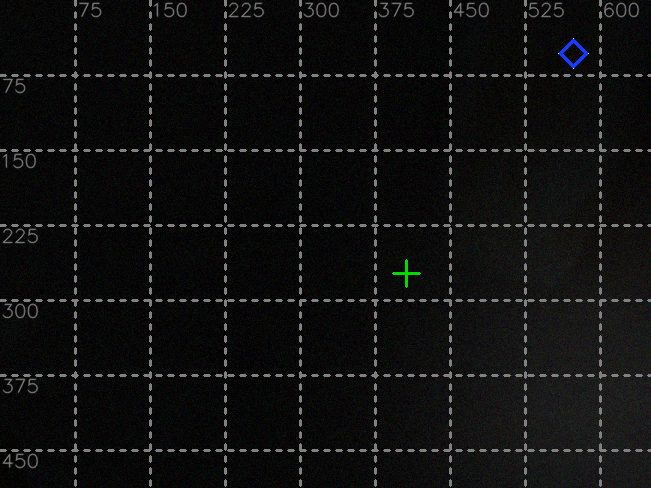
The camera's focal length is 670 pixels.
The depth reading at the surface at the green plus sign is 27.9 cm.
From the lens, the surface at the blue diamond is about 20.7 cm away.
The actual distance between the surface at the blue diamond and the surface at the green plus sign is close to 11.1 cm.
